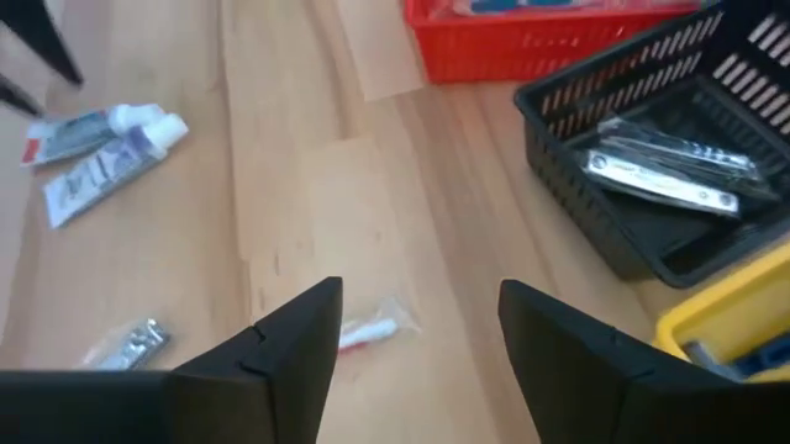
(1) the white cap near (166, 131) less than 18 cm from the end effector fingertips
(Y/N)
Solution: N.
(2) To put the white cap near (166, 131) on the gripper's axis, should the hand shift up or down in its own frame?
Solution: Up.
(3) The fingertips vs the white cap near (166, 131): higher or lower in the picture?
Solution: Lower.
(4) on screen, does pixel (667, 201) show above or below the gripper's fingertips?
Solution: Above.
